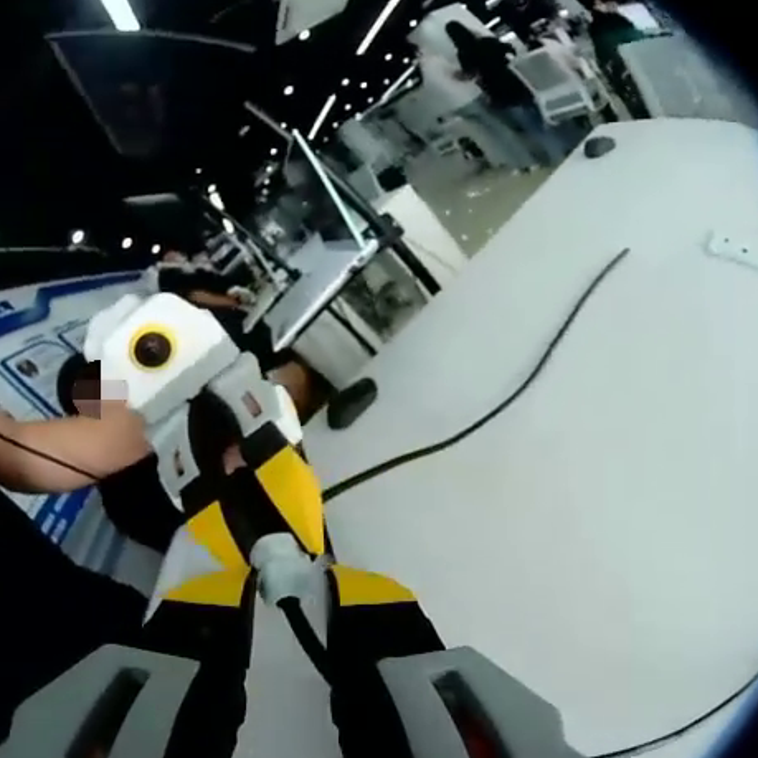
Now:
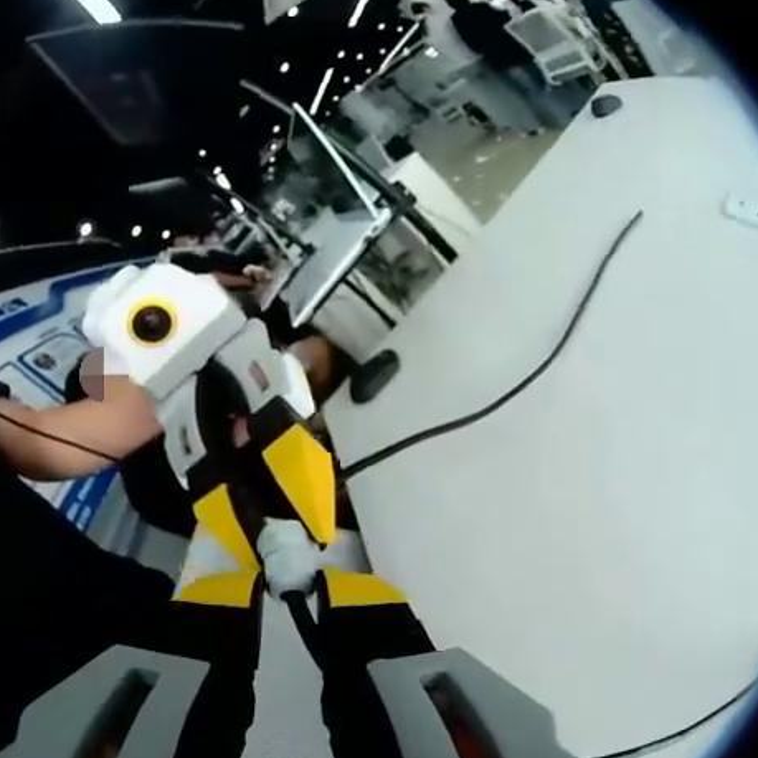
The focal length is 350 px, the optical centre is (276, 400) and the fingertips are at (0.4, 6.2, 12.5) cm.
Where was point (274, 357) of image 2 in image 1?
[266, 387]
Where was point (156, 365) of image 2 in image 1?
[152, 390]
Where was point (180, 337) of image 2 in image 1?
[178, 364]
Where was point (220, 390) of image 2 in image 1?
[213, 417]
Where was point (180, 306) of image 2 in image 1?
[180, 335]
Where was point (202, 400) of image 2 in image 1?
[194, 426]
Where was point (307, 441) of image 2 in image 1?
[298, 462]
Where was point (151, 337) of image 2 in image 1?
[150, 363]
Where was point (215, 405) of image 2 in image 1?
[207, 431]
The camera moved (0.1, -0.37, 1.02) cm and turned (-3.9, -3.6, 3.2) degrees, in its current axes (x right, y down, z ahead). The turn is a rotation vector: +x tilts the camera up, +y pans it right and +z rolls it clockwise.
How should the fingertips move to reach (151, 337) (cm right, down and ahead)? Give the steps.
In image 1: (150, 363)
Lens distortion: too large to triangulate
Estimated depth ≈ 16.9 cm
Right of the camera ≈ -6.4 cm
Down from the camera ≈ -3.2 cm
From the fingertips = (right, down, depth) - fingertips = (-6.4, -3.2, 16.9) - (0.4, 6.2, 12.5) = (-6.8, -9.4, 4.4) cm
Between the fingers? no
